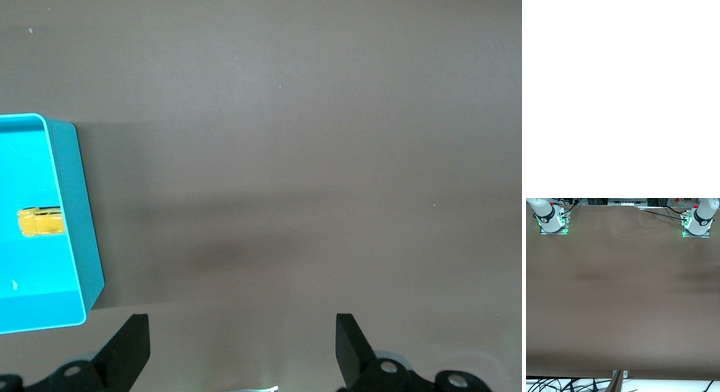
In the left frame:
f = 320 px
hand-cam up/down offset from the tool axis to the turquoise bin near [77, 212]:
Up: 0.5 inches
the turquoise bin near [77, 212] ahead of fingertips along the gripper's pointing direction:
13.1 inches
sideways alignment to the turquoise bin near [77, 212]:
Left: 11.1 inches
